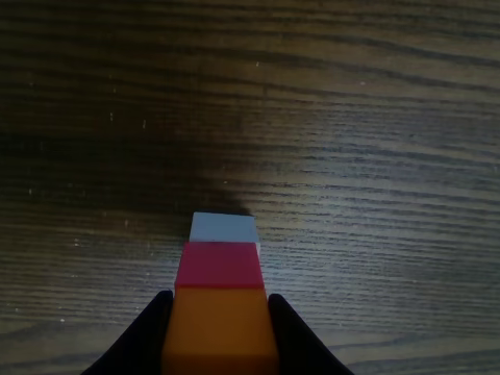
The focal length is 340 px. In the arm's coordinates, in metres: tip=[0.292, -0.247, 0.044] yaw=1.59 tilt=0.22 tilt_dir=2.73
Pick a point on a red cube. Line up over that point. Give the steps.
Red cube: pixel (220, 265)
Going straight down, the gripper lands at: (213, 237)
Error right in the picture ≈ 0.002 m
Error up in the picture ≈ 0.008 m (measured in the arm's xy plane; from this camera angle, the point appears below the landing spot)
Picture right, in the arm's axes = (cos(yaw), sin(yaw)) = (cos(1.59), sin(1.59)) = (-0.019, 1.000)
Picture up, in the arm's axes = (-sin(yaw), cos(yaw)) = (-1.000, -0.019)
Move = error right · picture right + error up · picture up = 0.002 · (-0.019, 1.000) + 0.008 · (-1.000, -0.019) = (-0.008, 0.002) m
Goal = tip + move = (0.292, -0.247) + (-0.008, 0.002) = (0.284, -0.245) m
Distance to move = √((-0.008)² + 0.002²) = 0.008 m
Lined up before moving (within 0.02 m)? 0.008 < 0.02, so yes
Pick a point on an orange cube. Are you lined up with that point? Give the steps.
Orange cube: pixel (218, 328)
Going straight down, the gripper lands at: (213, 237)
Error right in the picture ≈ 0.000 m
Error up in the picture ≈ 0.007 m (measured in the arm's xy plane; from this camera angle, the point appears below the landing spot)
Picture right, in the arm's axes = (cos(yaw), sin(yaw)) = (cos(1.59), sin(1.59)) = (-0.019, 1.000)
Picture up, in the arm's axes = (-sin(yaw), cos(yaw)) = (-1.000, -0.019)
Move = error right · picture right + error up · picture up = 0.000 · (-0.019, 1.000) + 0.007 · (-1.000, -0.019) = (-0.007, 0.000) m
Goal = tip + move = (0.292, -0.247) + (-0.007, 0.000) = (0.285, -0.247) m
Distance to move = √((-0.007)² + 0.000²) = 0.007 m
Lined up (within 0.02 m)? 0.007 < 0.02, so yes
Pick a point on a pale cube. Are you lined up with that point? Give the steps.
Pale cube: pixel (223, 228)
Going straight down, the gripper lands at: (213, 237)
Error right in the picture ≈ 0.004 m
Error up in the picture ≈ 0.009 m
Picture right, in the arm's axes = (cos(yaw), sin(yaw)) = (cos(1.59), sin(1.59)) = (-0.019, 1.000)
Picture up, in the arm's axes = (-sin(yaw), cos(yaw)) = (-1.000, -0.019)
Move = error right · picture right + error up · picture up = 0.004 · (-0.019, 1.000) + 0.009 · (-1.000, -0.019) = (-0.009, 0.004) m
Goal = tip + move = (0.292, -0.247) + (-0.009, 0.004) = (0.283, -0.243) m
Distance to move = √((-0.009)² + 0.004²) = 0.010 m
Lined up (within 0.02 m)? 0.010 < 0.02, so yes
